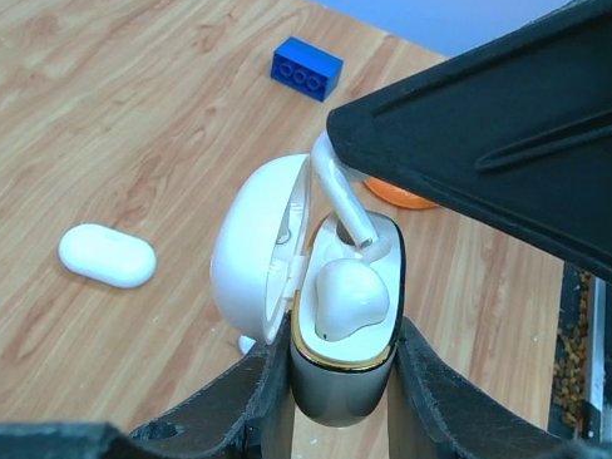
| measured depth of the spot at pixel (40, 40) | 55.9 cm. |
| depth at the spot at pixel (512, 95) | 11.1 cm. |
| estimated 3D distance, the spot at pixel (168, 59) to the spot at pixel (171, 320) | 30.5 cm. |
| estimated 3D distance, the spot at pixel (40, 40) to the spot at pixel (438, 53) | 44.8 cm. |
